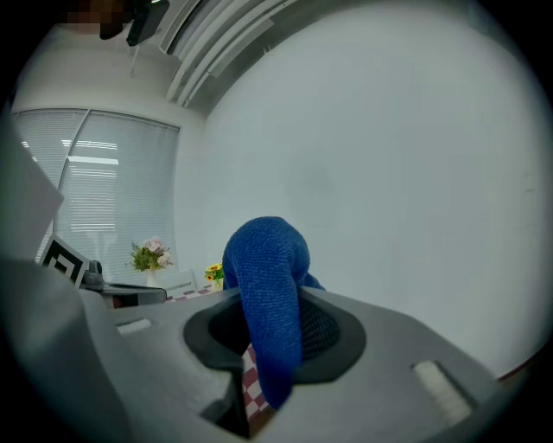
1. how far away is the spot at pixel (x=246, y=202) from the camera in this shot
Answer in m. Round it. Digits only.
0.74
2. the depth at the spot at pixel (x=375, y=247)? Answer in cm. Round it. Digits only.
36
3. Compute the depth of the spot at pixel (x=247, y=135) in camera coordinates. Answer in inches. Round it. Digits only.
29
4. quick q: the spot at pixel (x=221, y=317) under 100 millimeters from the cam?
Yes.
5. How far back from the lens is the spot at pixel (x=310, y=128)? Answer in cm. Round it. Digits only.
49
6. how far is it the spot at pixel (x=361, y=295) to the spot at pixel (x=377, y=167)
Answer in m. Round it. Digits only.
0.44
